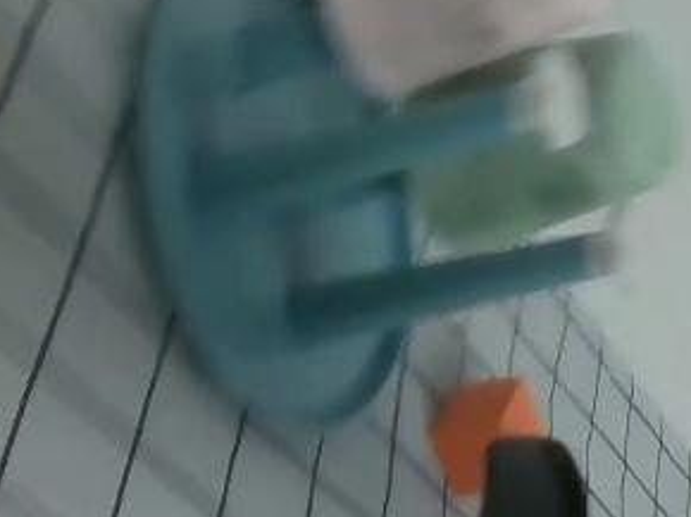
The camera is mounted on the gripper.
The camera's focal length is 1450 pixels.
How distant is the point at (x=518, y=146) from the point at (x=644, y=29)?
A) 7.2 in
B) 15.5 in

A

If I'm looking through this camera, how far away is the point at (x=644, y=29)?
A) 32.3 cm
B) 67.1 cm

B

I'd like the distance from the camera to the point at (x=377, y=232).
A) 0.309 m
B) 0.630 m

B

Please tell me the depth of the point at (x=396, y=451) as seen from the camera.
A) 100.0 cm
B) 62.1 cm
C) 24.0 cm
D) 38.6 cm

B

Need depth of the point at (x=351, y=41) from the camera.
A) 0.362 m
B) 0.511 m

B

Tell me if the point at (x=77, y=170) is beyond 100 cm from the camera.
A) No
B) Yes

A

